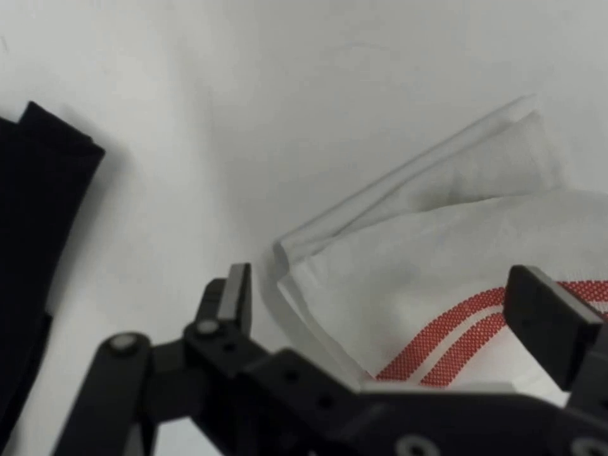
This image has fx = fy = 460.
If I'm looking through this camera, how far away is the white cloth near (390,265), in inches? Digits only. 8.3
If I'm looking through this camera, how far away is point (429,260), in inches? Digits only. 8.2
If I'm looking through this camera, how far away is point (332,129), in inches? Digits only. 9.1
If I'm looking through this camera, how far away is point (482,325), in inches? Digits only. 8.2
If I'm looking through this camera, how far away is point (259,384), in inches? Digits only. 3.5
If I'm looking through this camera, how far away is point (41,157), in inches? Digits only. 7.5
